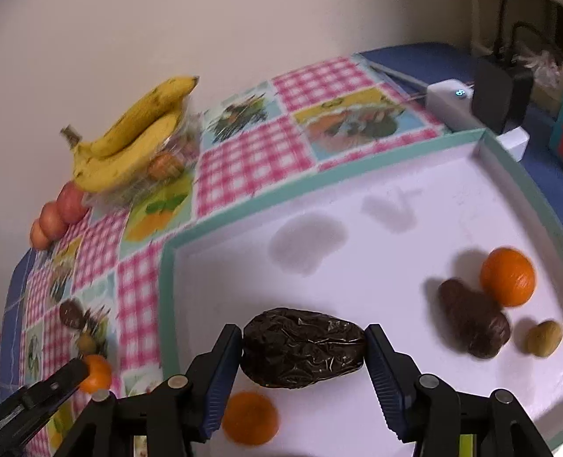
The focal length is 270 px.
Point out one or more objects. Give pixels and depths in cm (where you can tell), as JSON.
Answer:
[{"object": "date", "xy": [304, 355], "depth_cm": 9.8}, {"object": "tray", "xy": [394, 155], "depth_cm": 18.5}, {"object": "nut", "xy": [545, 338]}]

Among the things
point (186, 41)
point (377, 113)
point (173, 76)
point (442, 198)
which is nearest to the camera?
point (442, 198)

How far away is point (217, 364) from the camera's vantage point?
8.5cm

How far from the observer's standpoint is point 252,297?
19.2 centimetres

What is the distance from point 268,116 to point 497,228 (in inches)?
11.15

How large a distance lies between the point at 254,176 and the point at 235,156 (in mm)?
54

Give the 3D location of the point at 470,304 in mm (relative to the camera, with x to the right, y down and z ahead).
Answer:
(104, 39, 118)

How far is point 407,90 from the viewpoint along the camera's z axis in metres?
0.27

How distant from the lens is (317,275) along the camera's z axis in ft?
0.60

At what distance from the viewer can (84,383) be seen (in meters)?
0.17

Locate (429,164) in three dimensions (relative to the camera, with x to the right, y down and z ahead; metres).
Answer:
(0.119, -0.056, 0.192)

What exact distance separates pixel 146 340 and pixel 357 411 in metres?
0.19

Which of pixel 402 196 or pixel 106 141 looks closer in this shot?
pixel 402 196

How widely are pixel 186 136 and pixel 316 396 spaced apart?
0.30 meters

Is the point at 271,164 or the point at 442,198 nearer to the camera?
the point at 442,198

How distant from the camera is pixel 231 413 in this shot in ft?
0.42

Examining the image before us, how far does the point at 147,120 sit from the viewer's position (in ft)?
0.97

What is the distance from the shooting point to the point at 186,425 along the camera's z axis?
0.06m
